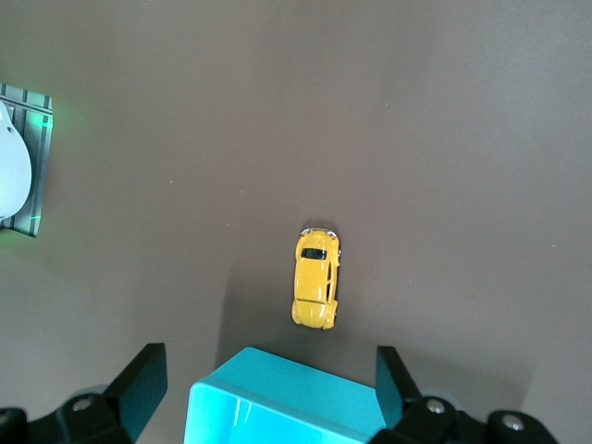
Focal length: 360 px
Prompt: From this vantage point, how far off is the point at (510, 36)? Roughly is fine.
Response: 316 mm.

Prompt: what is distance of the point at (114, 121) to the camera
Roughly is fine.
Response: 448 mm.

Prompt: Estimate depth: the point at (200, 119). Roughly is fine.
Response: 413 mm.

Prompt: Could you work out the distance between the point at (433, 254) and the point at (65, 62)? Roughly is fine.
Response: 509 mm.

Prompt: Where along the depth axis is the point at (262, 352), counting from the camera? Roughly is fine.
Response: 418 mm.

